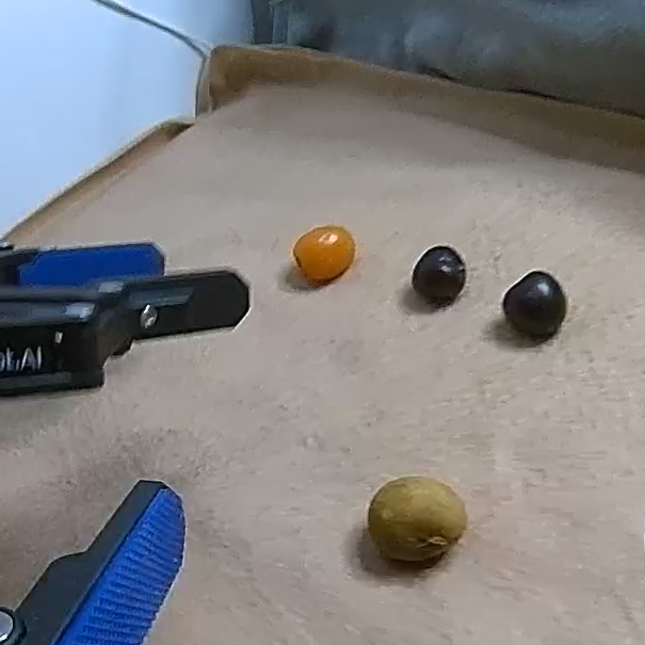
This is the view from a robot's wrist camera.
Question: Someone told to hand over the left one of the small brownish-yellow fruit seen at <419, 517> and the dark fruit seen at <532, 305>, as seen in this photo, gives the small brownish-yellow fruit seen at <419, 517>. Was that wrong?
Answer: no

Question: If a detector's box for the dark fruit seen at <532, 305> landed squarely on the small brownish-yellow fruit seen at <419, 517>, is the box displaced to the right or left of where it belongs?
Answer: left

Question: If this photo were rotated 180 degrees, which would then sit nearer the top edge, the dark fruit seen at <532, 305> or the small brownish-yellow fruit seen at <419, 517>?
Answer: the small brownish-yellow fruit

